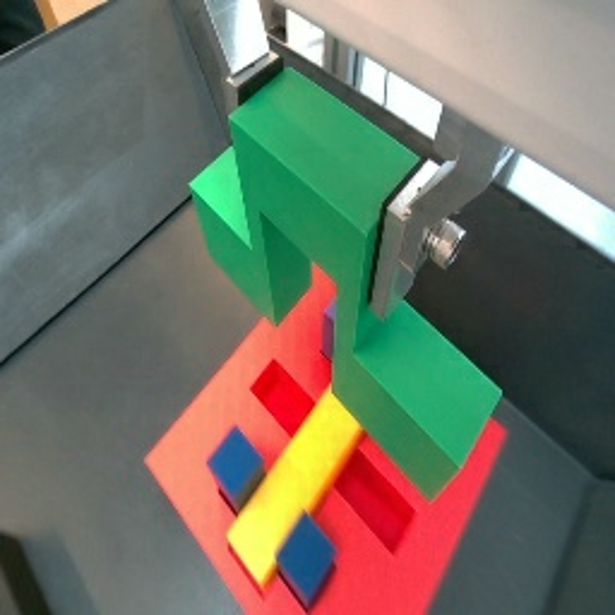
Is the board at <207, 428> or is the surface at <349, 315> the farther one from the camera? The board at <207, 428>
Is the surface at <241, 361> less than 200 millimetres from the camera? Yes or no? No
Distance of the surface at <527, 291> from the lens, in millimeters? 329 millimetres
does the camera sit more than 320 millimetres from the surface at <260, 217>
Yes or no? No
Please report the distance between the lens and the surface at <18, 291>. Report lengths in millimeters. 432 millimetres
Judge whether the surface at <32, 327> lies more than 1000 millimetres away from the camera. Yes or no? No
How far are the surface at <174, 366> and the surface at <260, 217> from each other, in millimeters? 308 millimetres
How long would a straight line from the board at <207, 428> to the surface at <32, 327> be, in millimeters? 262 millimetres
